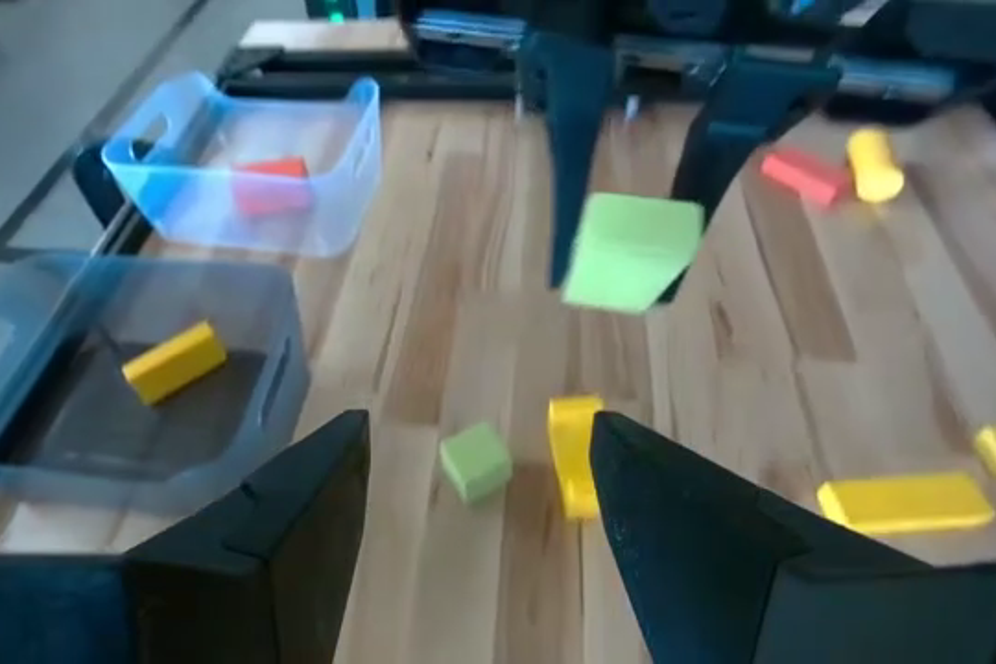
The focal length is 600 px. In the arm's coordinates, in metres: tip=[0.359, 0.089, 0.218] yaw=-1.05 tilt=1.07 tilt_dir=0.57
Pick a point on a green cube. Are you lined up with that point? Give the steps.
Green cube: at (473, 458)
Where the gripper would land if lowered vertically: below the picture
Error right in the picture: about -0.009 m
Error up in the picture: about 0.110 m
Picture right, in the arm's axes = (cos(yaw), sin(yaw)) = (cos(-1.05), sin(-1.05)) = (0.498, -0.867)
Picture up, in the arm's axes = (-sin(yaw), cos(yaw)) = (0.867, 0.498)
Move = error right * picture right + error up * picture up = -0.009 * (0.498, -0.867) + 0.110 * (0.867, 0.498) = (0.091, 0.063) m
Goal = tip + move = (0.359, 0.089) + (0.091, 0.063) = (0.450, 0.152) m
Length of the move = sqrt(0.091^2 + 0.063^2) = 0.111 m
Lined up (within 0.02 m)? 0.111 >= 0.02, so no
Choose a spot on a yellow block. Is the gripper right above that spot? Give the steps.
Yellow block: at (574, 452)
Where the gripper would land if lowered vertically: below the picture
Error right in the picture: about 0.050 m
Error up in the picture: about 0.121 m
Picture right, in the arm's axes = (cos(yaw), sin(yaw)) = (cos(-1.05), sin(-1.05)) = (0.498, -0.867)
Picture up, in the arm's axes = (-sin(yaw), cos(yaw)) = (0.867, 0.498)
Move = error right * picture right + error up * picture up = 0.050 * (0.498, -0.867) + 0.121 * (0.867, 0.498) = (0.130, 0.017) m
Goal = tip + move = (0.359, 0.089) + (0.130, 0.017) = (0.489, 0.106) m
Length of the move = sqrt(0.130^2 + 0.017^2) = 0.131 m
Lined up (within 0.02 m)? 0.131 >= 0.02, so no
